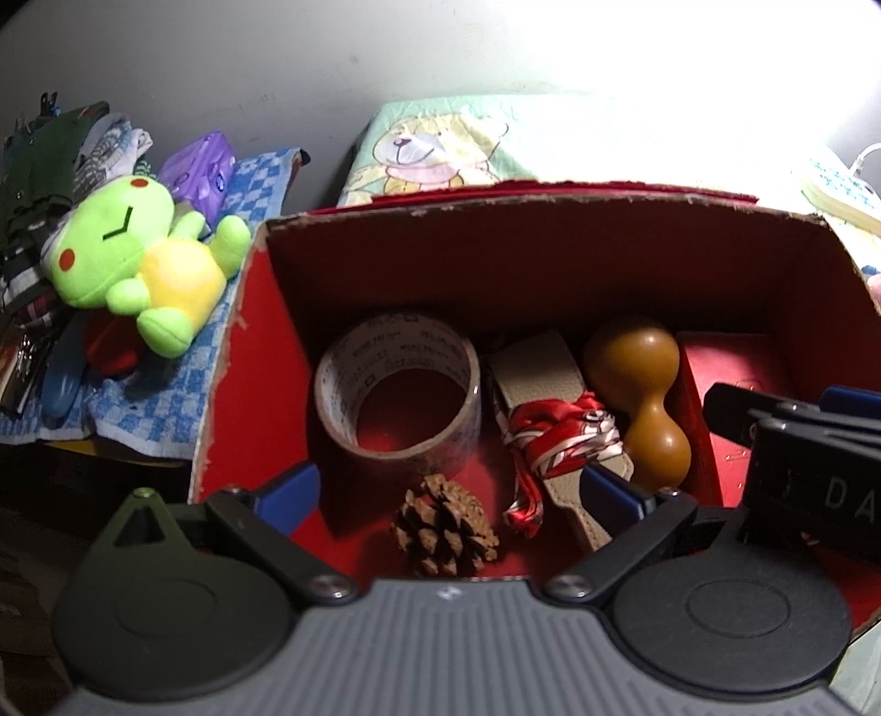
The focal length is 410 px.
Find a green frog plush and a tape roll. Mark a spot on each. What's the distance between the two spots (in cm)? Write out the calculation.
Green frog plush: pixel (120, 254), depth ≈ 23.6 cm
Tape roll: pixel (390, 344), depth ≈ 23.5 cm
Gap in the image plane ≈ 24.0 cm
Depth gap = 23.6 - 23.5 = 0.1 cm
Distance = √(gap in the image plane² + depth gap²) = √(24.0² + 0.1²) = 24.0 cm
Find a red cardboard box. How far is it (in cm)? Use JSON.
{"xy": [518, 264], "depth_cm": 18.6}
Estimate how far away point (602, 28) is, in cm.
36.1
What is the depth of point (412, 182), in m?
0.365
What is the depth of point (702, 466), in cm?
18.0
